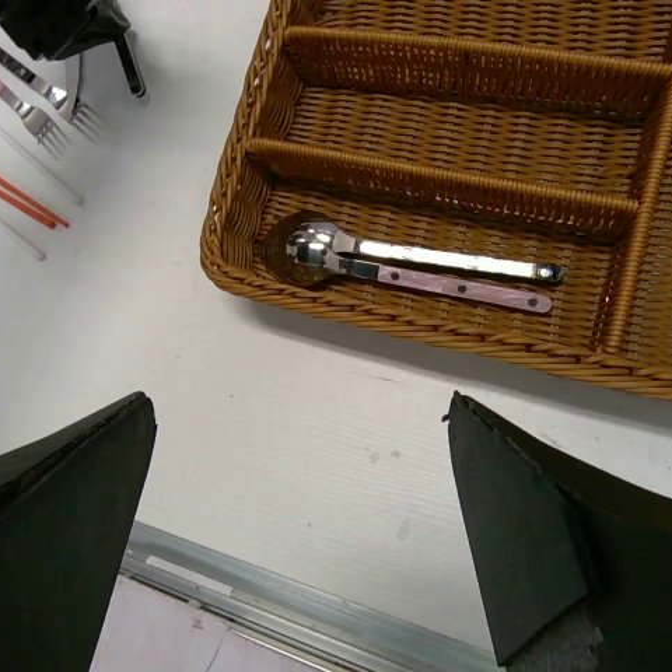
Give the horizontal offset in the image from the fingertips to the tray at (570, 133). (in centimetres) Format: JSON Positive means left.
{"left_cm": -17.2}

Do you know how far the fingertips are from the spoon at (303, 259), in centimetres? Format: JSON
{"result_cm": 26.3}

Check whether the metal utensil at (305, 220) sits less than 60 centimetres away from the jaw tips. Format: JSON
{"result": true}

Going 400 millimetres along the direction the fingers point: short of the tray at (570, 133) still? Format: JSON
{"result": false}

